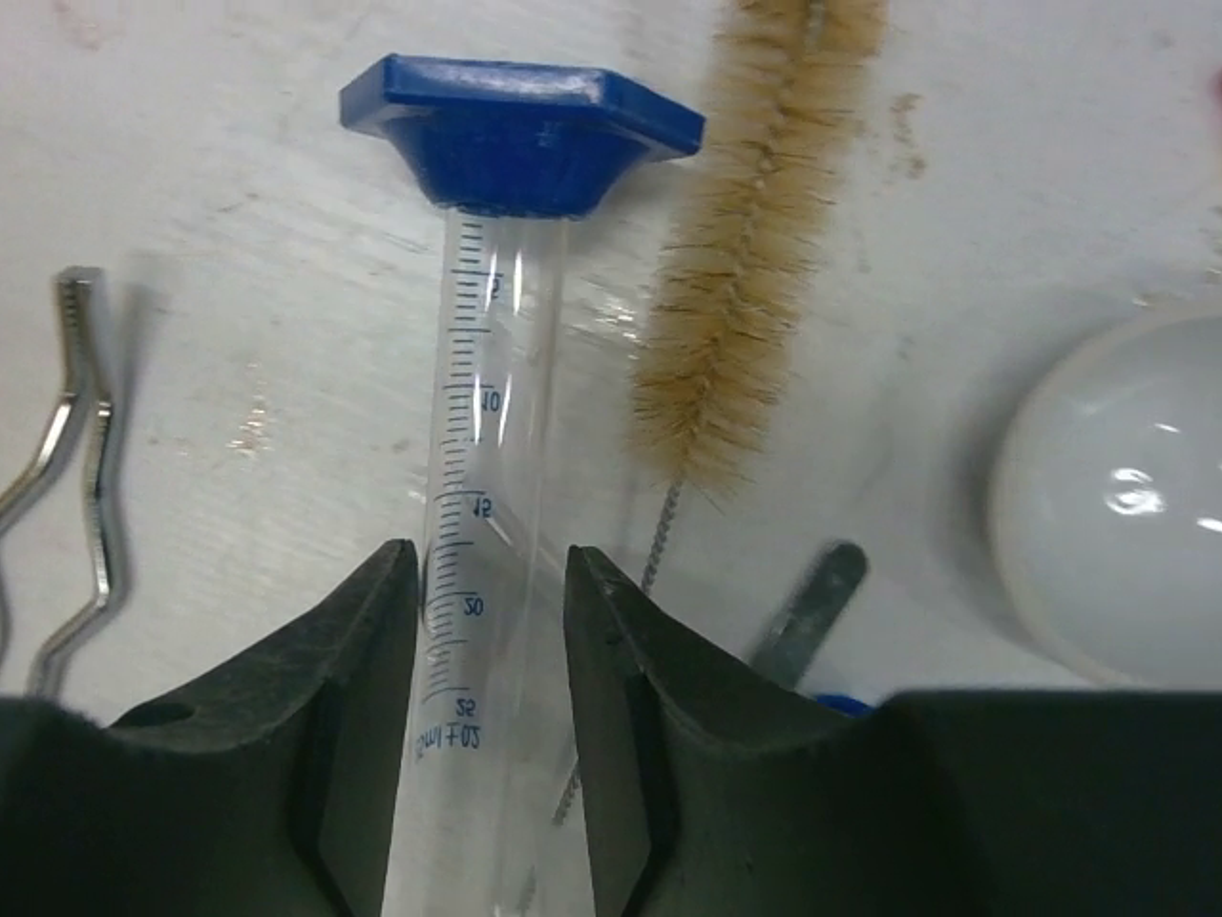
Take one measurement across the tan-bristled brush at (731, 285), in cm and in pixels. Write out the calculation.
True size ≈ 2.7 cm
Opposite edges: (661, 266), (803, 305)
Size in pixels = sqrt((803 - 661)^2 + (305 - 266)^2) = 147 px
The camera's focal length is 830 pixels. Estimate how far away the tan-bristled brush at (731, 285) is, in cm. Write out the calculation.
Depth = focal length * true size / size in pixels = 830 * 2.7 / 147 = 15.2 cm
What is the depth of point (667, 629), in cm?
10.0
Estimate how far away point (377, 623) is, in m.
0.103
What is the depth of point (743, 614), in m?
0.161
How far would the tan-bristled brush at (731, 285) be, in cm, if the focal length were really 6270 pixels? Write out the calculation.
Depth = focal length * true size / size in pixels = 6270 * 2.7 / 147 = 115.2 cm
